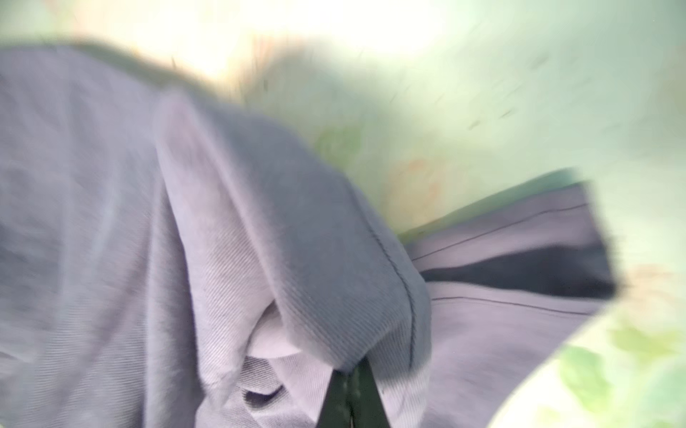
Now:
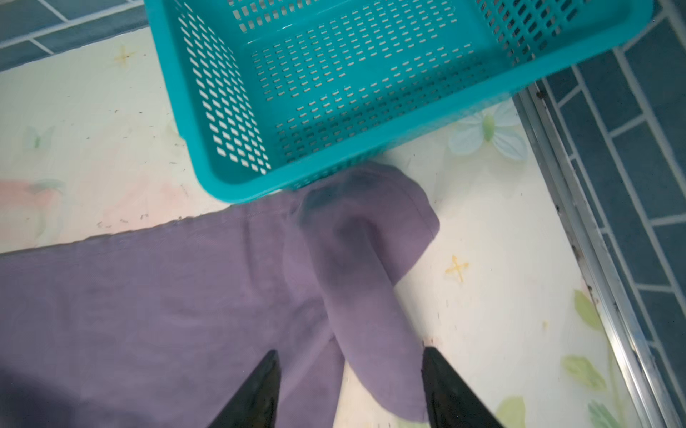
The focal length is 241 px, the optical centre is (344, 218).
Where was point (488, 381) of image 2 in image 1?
out of view
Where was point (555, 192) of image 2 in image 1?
out of view
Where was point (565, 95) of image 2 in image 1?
out of view
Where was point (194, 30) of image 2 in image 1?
out of view
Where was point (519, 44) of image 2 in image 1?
out of view
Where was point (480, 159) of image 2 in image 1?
out of view
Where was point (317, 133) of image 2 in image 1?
out of view
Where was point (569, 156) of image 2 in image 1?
out of view
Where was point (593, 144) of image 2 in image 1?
out of view
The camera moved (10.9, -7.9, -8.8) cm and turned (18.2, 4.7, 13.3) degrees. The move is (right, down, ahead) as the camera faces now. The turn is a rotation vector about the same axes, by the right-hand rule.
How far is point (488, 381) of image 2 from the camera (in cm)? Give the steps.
Match in image 1: out of view, so can't triangulate
Depth by eye ≈ 23.7 cm
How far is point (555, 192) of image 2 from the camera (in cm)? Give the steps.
Match in image 1: out of view, so can't triangulate
Depth by eye ≈ 27.8 cm
